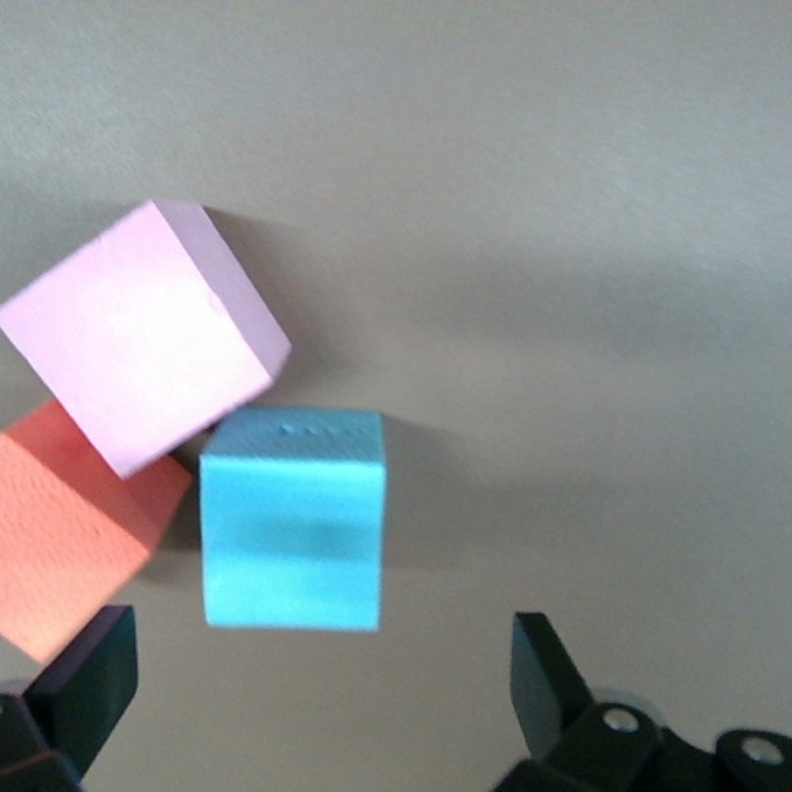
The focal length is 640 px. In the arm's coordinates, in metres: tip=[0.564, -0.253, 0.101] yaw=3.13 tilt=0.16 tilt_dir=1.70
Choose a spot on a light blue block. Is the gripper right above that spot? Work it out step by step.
Light blue block: at (292, 520)
Where the gripper would land: (330, 555)
Offset right in the picture ~ -0.011 m
Offset up in the picture ~ 0.013 m
Picture right, in the arm's axes = (cos(yaw), sin(yaw)) = (cos(3.13), sin(3.13)) = (-1.000, 0.012)
Picture up, in the arm's axes = (-sin(yaw), cos(yaw)) = (-0.012, -1.000)
Move = offset right * picture right + offset up * picture up = -0.011 * (-1.000, 0.012) + 0.013 * (-0.012, -1.000) = (0.011, -0.013) m
Target = tip + move = (0.564, -0.253) + (0.011, -0.013) = (0.575, -0.266) m
Distance to move = sqrt(0.011**2 + (-0.013)**2) = 0.017 m
Lined up (within 0.02 m)? 0.017 < 0.02, so yes
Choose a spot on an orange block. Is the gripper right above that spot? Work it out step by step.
Orange block: at (37, 525)
Where the gripper would land: (330, 555)
Offset right in the picture ~ -0.094 m
Offset up in the picture ~ 0.013 m
Picture right, in the arm's axes = (cos(yaw), sin(yaw)) = (cos(3.13), sin(3.13)) = (-1.000, 0.012)
Picture up, in the arm's axes = (-sin(yaw), cos(yaw)) = (-0.012, -1.000)
Move = offset right * picture right + offset up * picture up = -0.094 * (-1.000, 0.012) + 0.013 * (-0.012, -1.000) = (0.094, -0.014) m
Target = tip + move = (0.564, -0.253) + (0.094, -0.014) = (0.658, -0.267) m
Distance to move = sqrt(0.094**2 + (-0.014)**2) = 0.095 m
Lined up (within 0.02 m)? 0.095 >= 0.02, so no
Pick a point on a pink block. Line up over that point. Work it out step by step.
Pink block: at (141, 334)
Where the gripper would land: (330, 555)
Offset right in the picture ~ -0.054 m
Offset up in the picture ~ 0.074 m
Picture right, in the arm's axes = (cos(yaw), sin(yaw)) = (cos(3.13), sin(3.13)) = (-1.000, 0.012)
Picture up, in the arm's axes = (-sin(yaw), cos(yaw)) = (-0.012, -1.000)
Move = offset right * picture right + offset up * picture up = -0.054 * (-1.000, 0.012) + 0.074 * (-0.012, -1.000) = (0.053, -0.075) m
Target = tip + move = (0.564, -0.253) + (0.053, -0.075) = (0.617, -0.328) m
Distance to move = sqrt(0.053**2 + (-0.075)**2) = 0.092 m
Lined up to begin with (within 0.02 m)? 0.092 >= 0.02, so no
